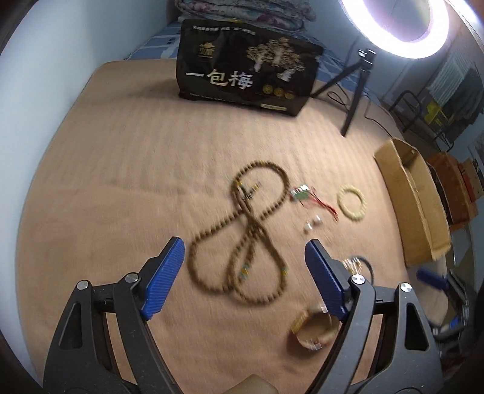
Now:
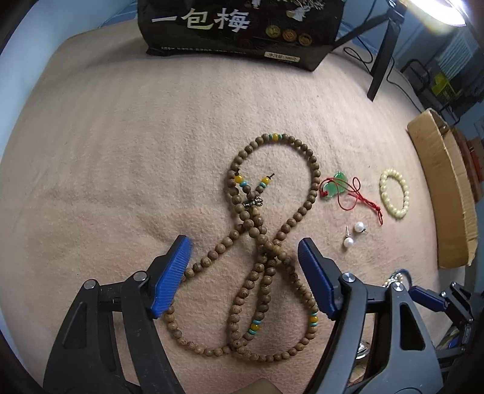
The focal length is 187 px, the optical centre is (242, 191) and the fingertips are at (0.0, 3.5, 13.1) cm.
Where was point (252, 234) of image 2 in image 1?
[246, 214]
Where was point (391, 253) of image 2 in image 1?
[347, 242]
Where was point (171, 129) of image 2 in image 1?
[199, 153]
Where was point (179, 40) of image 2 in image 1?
[203, 90]
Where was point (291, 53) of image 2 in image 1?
[279, 104]
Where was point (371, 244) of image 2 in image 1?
[328, 233]
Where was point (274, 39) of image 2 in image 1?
[267, 95]
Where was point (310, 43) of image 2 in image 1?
[293, 97]
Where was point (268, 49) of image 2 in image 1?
[263, 102]
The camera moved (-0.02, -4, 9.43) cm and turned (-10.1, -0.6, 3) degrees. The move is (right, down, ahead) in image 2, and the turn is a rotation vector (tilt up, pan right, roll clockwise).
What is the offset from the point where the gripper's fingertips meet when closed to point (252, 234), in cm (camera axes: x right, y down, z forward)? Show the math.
Match in image 1: (246, 214)
Lens distortion: small
Corrected for the turn = (246, 214) rotated by (10.1, 0.6, -3) degrees = (248, 181)
Shift in y = 181 - 234 = -53 px
Pixels from centre = 181 - 191 = -10 px
Depth = (focal length * move down - pixels from centre * move ahead) / shift = (187 * (-4) - (-10) * 9.43) / (-53) = (-748 - (-94.3)) / (-53) = -653.7 / (-53) = 12.3 cm
Right of the camera = (x - centre x) * depth / focal length = (252 - 242) * 12.3 / 187 = 0.7 cm
Down from the camera = (y - centre y) * depth / focal length = (234 - 191) * 12.3 / 187 = 2.8 cm
Offset = (right, down, depth) - fingertips = (0.7, 2.8, 12.3) - (0.0, 3.5, 13.1) = (0.7, -0.7, -0.8) cm
Between the fingers? yes
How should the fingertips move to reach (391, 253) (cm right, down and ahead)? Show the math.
Match in image 1: (347, 242)
Lens distortion: too large to triangulate
Depth by eye ≈ 13.9 cm
Right of the camera ≈ 15.3 cm
Down from the camera ≈ 6.4 cm
Offset = (right, down, depth) - fingertips = (15.3, 6.4, 13.9) - (0.0, 3.5, 13.1) = (15.3, 2.9, 0.8) cm
Between the fingers? no
